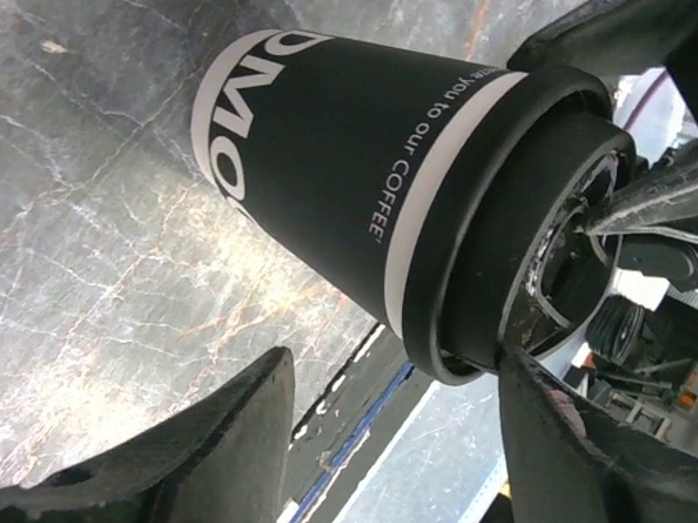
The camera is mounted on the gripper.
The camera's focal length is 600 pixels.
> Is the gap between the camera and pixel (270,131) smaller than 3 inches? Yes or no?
No
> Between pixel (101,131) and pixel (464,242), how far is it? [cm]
roughly 11.3 centimetres
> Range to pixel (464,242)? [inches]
Somewhere near 4.8 inches.
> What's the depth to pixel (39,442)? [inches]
Maybe 8.2 inches.
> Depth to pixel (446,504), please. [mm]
Approximately 626 millimetres.
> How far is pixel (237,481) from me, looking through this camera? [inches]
That's 3.8 inches.
